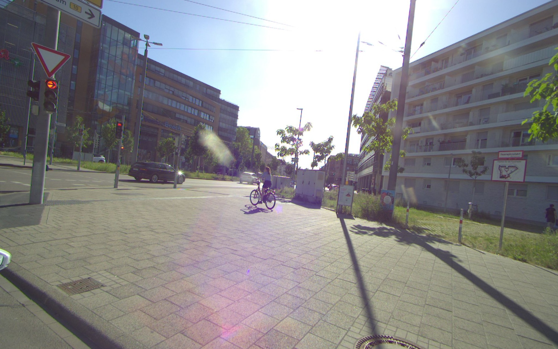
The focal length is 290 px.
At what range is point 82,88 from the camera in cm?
6040

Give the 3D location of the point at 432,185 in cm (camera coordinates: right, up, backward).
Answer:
(2147, -40, -4038)

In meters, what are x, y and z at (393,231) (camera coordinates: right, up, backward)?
(3.63, -1.51, -9.18)

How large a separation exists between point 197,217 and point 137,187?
10.3 m

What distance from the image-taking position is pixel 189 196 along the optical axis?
1352 centimetres

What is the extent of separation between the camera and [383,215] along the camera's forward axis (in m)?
11.6

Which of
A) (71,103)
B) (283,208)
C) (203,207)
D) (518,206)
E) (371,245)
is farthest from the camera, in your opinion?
(71,103)

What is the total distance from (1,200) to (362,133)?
14.2 metres

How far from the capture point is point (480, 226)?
15.1 metres

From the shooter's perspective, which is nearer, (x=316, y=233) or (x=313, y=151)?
(x=316, y=233)

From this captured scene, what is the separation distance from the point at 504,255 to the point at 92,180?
64.3ft

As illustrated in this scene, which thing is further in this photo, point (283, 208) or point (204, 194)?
point (204, 194)

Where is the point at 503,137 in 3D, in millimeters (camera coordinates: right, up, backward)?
(24883, 4787, -31906)

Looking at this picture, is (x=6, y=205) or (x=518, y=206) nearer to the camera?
(x=6, y=205)

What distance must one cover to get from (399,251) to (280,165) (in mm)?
63539

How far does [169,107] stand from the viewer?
78.4 meters

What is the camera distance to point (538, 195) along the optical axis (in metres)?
28.6

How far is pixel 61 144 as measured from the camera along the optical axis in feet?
191

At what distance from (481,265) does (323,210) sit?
7702 mm

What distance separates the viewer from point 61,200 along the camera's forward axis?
28.9 feet

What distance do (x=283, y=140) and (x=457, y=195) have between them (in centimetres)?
2653

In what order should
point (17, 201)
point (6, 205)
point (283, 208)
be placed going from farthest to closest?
point (283, 208) → point (17, 201) → point (6, 205)

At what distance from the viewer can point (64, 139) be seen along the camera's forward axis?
58.7m
